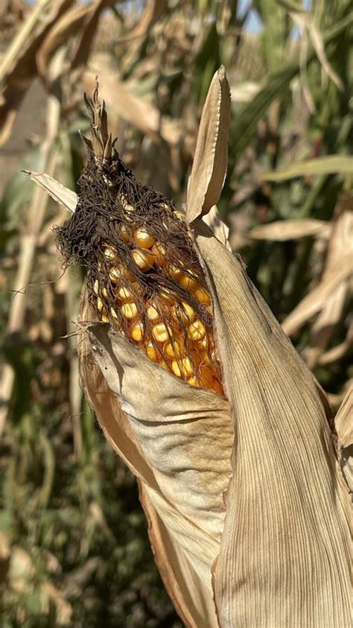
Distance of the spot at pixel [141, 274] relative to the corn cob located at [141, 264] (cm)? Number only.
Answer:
0.4
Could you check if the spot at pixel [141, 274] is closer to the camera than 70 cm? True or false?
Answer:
true
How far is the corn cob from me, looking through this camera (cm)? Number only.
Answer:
34.2
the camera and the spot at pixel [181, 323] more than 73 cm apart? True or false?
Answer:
false
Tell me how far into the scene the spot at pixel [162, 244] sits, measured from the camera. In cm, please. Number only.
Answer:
34.6
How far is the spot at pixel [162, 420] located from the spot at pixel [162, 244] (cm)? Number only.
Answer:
6.1
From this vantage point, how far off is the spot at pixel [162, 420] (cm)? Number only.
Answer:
33.9
